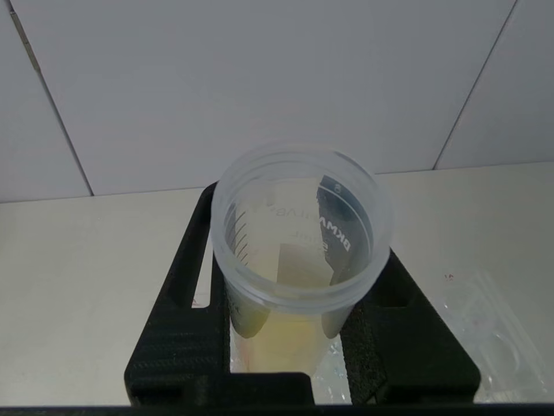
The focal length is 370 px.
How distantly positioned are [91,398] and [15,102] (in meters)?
0.26

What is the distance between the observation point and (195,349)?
69 millimetres

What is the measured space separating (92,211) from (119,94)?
0.465ft

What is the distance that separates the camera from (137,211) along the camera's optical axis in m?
0.40

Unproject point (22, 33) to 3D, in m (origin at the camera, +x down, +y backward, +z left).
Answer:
(-0.136, -0.270, 0.198)

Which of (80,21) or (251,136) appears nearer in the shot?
(80,21)

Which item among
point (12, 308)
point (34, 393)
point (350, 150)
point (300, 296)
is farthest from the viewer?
point (350, 150)

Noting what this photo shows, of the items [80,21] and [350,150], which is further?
[350,150]

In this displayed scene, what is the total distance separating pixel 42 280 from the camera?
1.100ft

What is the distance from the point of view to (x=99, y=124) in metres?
0.34

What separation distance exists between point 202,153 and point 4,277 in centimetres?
22.8

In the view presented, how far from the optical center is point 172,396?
6.5 cm

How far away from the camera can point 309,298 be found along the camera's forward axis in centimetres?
7.4

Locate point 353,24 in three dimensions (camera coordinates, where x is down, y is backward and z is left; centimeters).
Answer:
(-15.5, -31.9, -6.4)

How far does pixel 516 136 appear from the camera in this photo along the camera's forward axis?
1.500 ft

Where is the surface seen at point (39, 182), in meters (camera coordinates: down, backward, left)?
(-0.028, -0.379, 0.255)

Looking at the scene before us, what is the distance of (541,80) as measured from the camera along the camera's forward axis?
15.84 inches

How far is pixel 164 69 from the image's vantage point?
315mm

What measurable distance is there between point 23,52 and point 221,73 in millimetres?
161

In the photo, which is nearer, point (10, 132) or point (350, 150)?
point (10, 132)

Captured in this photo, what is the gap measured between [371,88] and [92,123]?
27.3cm

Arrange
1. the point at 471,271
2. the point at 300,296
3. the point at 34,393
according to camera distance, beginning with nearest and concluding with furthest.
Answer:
the point at 300,296 → the point at 34,393 → the point at 471,271

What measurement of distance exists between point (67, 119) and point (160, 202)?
0.421 ft
